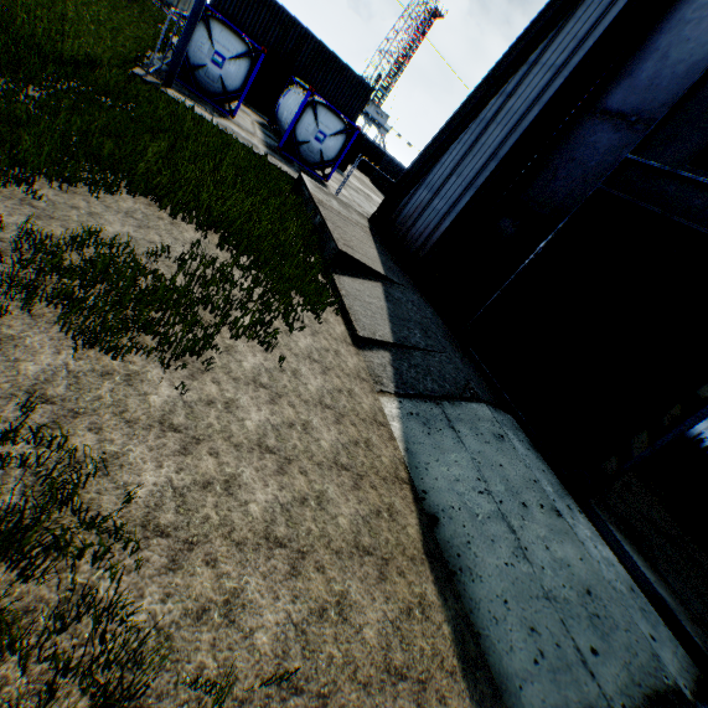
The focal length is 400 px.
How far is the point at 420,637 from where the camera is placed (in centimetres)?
364

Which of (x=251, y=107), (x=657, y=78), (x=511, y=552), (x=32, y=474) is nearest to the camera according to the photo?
(x=32, y=474)

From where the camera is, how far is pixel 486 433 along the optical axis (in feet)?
22.2

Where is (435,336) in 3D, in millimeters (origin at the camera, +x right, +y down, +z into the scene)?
(1860, -403, 9013)

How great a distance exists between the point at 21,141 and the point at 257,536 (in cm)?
613

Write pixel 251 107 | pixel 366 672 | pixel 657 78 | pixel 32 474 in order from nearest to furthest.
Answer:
pixel 32 474, pixel 366 672, pixel 657 78, pixel 251 107

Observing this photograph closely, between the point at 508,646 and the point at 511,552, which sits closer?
the point at 508,646

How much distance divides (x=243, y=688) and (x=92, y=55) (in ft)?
48.5

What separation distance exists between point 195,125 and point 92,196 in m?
7.86

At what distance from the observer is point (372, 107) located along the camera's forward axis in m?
68.3

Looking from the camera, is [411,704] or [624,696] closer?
[411,704]

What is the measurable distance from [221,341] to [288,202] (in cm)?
781

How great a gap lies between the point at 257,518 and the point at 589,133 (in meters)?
11.5

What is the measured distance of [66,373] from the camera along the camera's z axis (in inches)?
136

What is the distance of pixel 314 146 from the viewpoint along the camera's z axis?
1921cm

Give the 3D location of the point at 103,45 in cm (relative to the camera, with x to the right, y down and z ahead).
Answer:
(-773, -954, 1209)

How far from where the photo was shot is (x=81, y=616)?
2.28m

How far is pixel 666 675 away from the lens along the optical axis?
4.38 metres

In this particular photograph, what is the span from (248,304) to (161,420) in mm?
2980

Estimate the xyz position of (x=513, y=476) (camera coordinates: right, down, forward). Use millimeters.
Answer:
(2458, 1880, 6130)

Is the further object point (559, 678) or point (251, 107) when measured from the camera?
point (251, 107)

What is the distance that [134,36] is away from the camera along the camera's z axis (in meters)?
16.7

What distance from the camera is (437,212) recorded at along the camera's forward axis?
1289 centimetres
